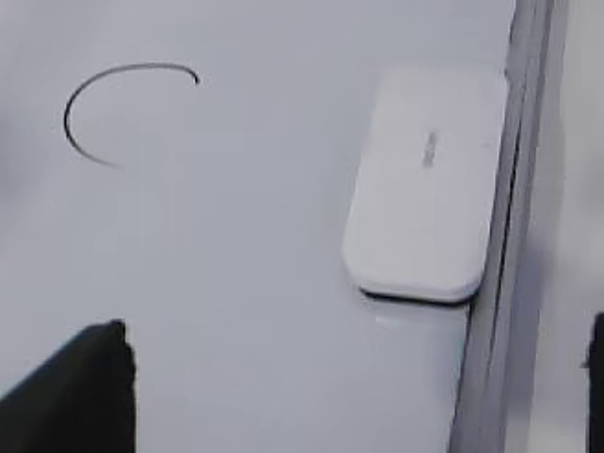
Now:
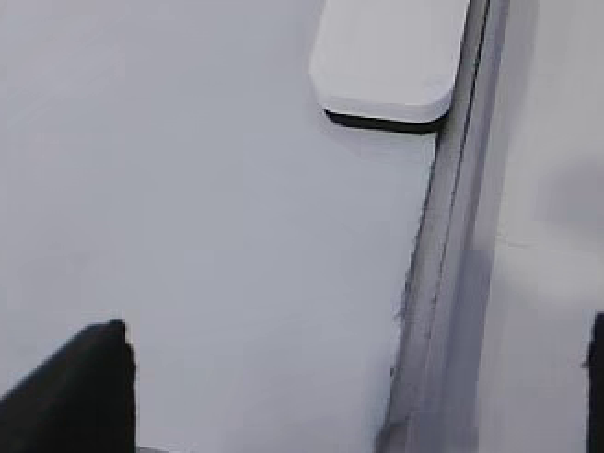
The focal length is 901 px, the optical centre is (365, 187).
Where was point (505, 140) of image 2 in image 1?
[536, 310]
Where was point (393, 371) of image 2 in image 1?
out of view
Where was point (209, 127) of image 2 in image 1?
[245, 303]
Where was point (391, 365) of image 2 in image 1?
out of view
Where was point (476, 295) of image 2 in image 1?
out of view
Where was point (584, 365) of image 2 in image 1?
on the gripper
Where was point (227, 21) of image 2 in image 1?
[261, 187]
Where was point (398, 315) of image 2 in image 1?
out of view
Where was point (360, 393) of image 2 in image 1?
out of view
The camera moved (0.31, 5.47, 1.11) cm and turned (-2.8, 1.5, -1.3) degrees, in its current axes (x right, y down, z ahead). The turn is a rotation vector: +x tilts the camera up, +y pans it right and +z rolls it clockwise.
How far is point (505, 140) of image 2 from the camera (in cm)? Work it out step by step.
Same point in image 1: (536, 310)
Lens distortion: small
Corrected for the turn = (536, 310) rotated by (2.8, -1.5, 1.3) degrees = (508, 268)
Shift in y = 268 - 140 = 128 px
Pixels from centre = 268 - 187 = 81 px
Depth = (focal length · move down - pixels from centre · move ahead) / shift = (901 · 5.47 - 81 · 1.11) / 128 = (4928.47 - 89.91) / 128 = 4838.56 / 128 = 37.8 cm
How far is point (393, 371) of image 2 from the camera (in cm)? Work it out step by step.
Same point in image 1: out of view, so can't triangulate
Depth ≈ 30.6 cm
